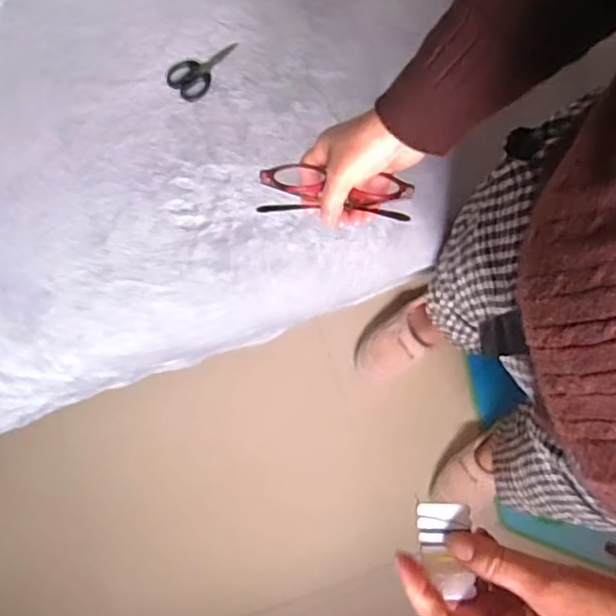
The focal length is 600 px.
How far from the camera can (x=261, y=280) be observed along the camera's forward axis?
80.6cm

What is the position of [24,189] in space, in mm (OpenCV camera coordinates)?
(-392, -165, 816)

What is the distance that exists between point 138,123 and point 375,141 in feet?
1.654

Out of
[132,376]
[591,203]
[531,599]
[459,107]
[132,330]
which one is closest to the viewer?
[591,203]

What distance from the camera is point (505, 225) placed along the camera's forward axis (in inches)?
20.23

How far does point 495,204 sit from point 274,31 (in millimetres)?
516

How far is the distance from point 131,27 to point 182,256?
0.364 m

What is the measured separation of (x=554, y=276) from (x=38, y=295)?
705 millimetres

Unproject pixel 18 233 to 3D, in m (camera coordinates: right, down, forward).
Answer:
(-0.394, -0.101, 0.802)

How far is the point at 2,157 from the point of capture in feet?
2.707

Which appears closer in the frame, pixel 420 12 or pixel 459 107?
pixel 459 107

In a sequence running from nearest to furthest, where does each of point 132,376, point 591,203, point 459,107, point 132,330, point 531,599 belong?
point 591,203 → point 531,599 → point 459,107 → point 132,330 → point 132,376

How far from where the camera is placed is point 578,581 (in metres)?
0.323

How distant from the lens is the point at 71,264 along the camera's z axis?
2.604ft

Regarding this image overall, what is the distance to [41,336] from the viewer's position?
78.2 cm

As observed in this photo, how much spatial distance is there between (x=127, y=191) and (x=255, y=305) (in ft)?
0.777

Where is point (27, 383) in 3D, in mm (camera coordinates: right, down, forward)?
(-377, 101, 803)

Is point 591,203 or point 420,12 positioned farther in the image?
point 420,12

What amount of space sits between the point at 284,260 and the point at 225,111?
0.782ft

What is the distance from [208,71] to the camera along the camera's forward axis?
868 mm

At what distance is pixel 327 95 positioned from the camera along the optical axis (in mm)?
847

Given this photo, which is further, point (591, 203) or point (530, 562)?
point (530, 562)

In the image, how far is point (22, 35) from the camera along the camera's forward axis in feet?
2.854
